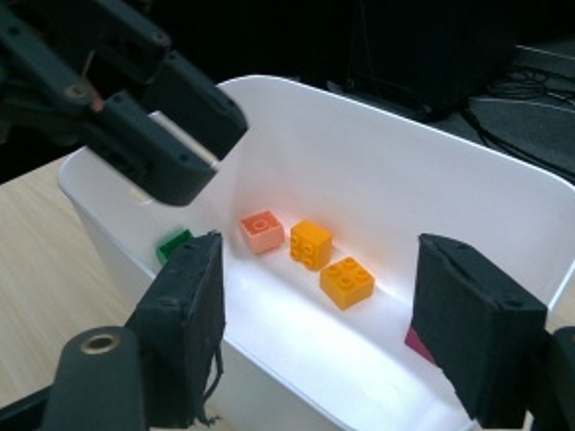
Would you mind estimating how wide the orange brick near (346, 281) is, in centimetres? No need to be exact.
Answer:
4
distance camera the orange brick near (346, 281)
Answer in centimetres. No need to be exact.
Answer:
34
